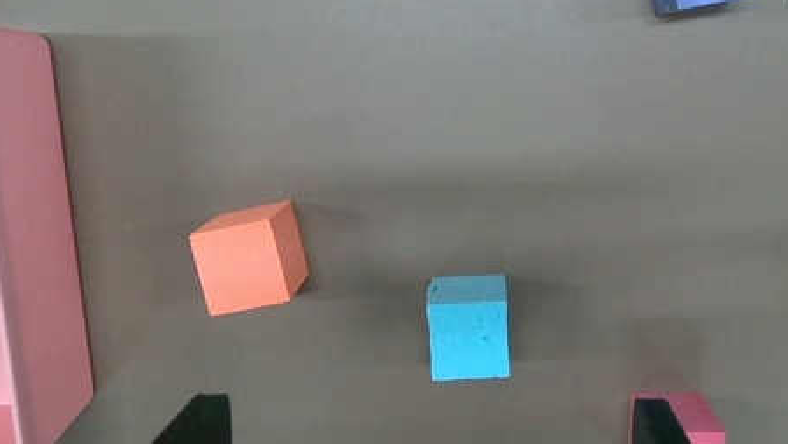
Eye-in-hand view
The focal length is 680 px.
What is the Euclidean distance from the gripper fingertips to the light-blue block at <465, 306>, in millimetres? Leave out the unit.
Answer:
323
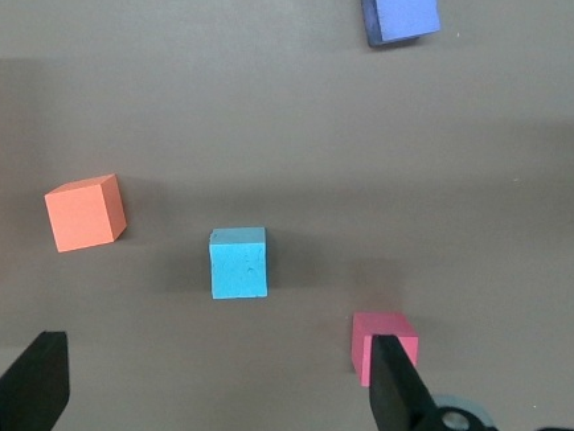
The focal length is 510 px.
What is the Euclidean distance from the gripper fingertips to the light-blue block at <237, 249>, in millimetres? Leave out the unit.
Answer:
363
